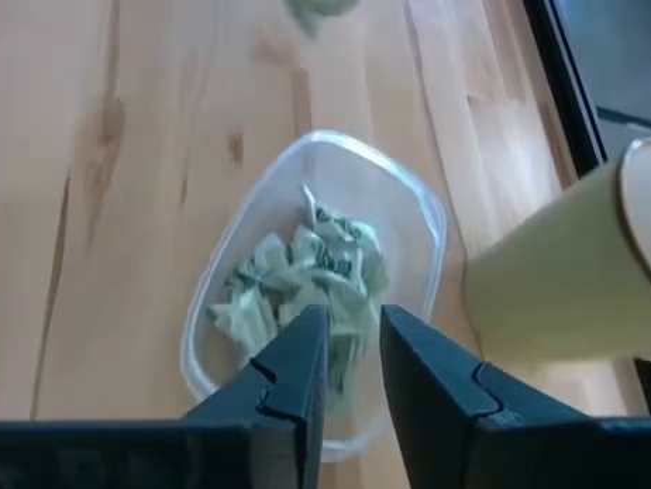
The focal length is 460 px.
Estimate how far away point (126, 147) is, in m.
0.24
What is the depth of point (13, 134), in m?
0.22
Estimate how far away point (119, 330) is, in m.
0.21
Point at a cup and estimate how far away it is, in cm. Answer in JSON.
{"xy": [630, 274], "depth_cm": 17.9}
